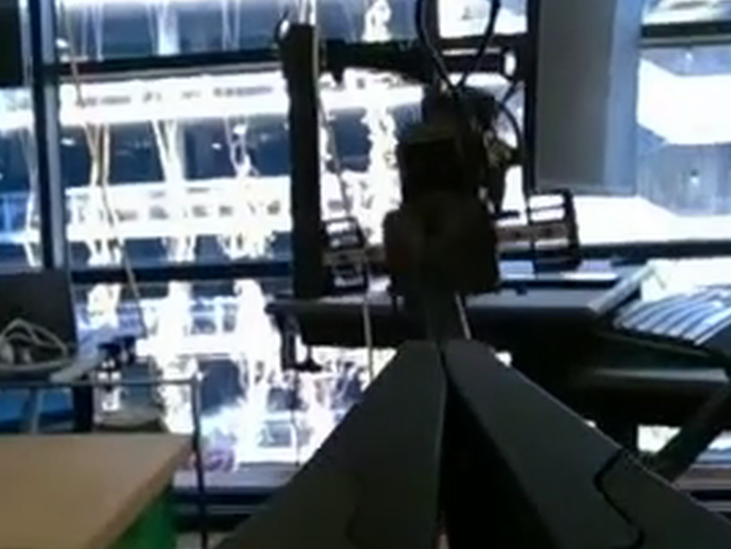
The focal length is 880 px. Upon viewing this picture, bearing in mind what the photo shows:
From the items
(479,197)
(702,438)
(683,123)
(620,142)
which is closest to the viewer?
(479,197)

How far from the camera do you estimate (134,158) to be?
10.522 feet

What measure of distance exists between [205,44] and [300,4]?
0.378 m

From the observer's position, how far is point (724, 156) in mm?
3164

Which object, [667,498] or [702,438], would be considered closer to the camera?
[667,498]

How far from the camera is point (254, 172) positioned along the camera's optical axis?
10.476ft

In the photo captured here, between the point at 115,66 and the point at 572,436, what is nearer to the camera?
the point at 572,436

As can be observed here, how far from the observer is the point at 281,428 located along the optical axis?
3.254 meters

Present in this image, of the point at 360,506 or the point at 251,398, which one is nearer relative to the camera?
the point at 360,506

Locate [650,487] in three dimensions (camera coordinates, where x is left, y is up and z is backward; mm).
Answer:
(-22, -16, -69)

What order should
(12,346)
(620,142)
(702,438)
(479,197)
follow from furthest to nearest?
(12,346), (620,142), (702,438), (479,197)

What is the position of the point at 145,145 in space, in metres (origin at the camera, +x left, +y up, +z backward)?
(0.817, 0.478, -3.202)

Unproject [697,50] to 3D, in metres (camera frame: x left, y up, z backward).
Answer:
(-1.175, 0.800, -3.133)

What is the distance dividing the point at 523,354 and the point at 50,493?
82.9 centimetres

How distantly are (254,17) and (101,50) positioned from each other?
581 mm

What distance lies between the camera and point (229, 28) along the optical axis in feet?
10.335

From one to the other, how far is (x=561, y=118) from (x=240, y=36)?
7.325ft

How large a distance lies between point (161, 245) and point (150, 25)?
812 millimetres

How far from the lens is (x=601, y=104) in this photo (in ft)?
4.429

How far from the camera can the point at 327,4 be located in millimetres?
3111

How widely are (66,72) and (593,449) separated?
11.139 ft

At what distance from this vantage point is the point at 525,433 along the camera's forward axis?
0.079m

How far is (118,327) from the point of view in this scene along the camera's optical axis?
3255mm
